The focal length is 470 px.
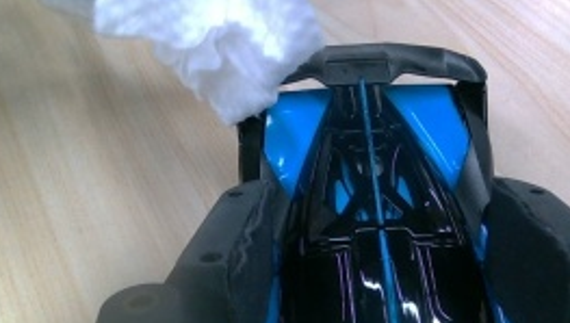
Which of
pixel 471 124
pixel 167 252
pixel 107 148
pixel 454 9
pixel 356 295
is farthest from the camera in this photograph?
pixel 454 9

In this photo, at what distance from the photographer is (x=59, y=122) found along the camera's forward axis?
17.5 cm

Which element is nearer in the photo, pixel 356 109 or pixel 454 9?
pixel 356 109

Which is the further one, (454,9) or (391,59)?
(454,9)

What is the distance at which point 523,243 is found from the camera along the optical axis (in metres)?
0.073

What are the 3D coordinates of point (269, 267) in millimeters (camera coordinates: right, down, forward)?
(-3, 19, 85)

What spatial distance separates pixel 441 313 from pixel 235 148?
0.099 meters

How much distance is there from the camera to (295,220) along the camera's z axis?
0.306ft

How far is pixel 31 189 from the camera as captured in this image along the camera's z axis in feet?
0.521

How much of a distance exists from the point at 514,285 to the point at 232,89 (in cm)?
7.4

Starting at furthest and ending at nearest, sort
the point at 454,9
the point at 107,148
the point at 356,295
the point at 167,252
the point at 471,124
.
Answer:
1. the point at 454,9
2. the point at 107,148
3. the point at 167,252
4. the point at 471,124
5. the point at 356,295

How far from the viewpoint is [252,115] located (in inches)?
4.41

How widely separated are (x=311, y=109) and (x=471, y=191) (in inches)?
1.66

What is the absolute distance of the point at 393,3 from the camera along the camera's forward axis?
19.6cm

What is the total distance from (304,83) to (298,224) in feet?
0.147

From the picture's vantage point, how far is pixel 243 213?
0.267 feet

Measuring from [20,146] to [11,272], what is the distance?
0.158 ft

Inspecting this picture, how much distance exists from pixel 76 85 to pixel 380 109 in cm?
12.7

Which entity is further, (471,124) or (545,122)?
(545,122)

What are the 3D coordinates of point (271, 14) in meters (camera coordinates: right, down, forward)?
(-0.003, -0.035, 0.116)

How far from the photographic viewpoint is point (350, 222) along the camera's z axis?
0.087 meters

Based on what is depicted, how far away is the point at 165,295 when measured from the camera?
64 millimetres

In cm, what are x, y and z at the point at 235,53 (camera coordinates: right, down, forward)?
(-1.2, -2.6, 11.8)
